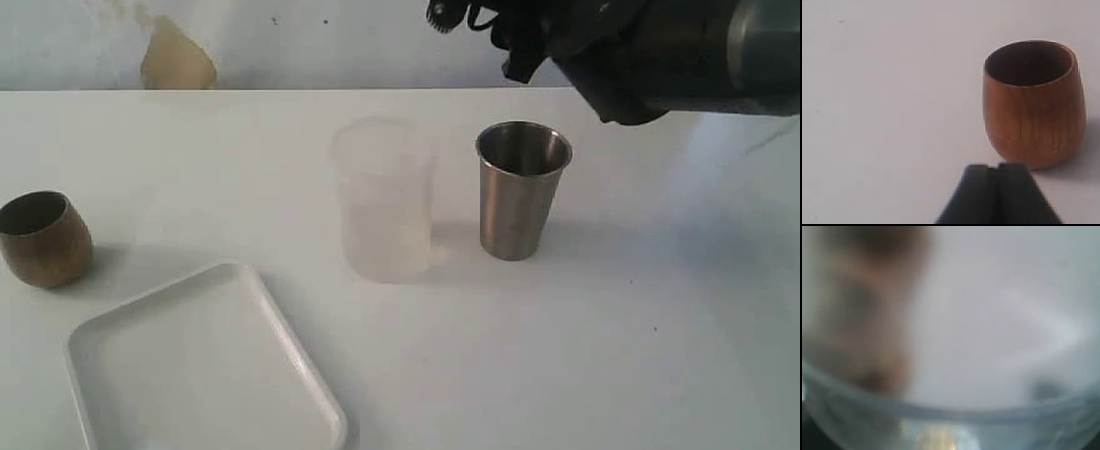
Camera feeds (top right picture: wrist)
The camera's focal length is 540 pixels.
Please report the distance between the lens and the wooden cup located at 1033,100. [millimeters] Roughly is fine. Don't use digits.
three hundred fifty-nine millimetres
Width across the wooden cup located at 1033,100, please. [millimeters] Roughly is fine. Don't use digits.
seventy-two millimetres
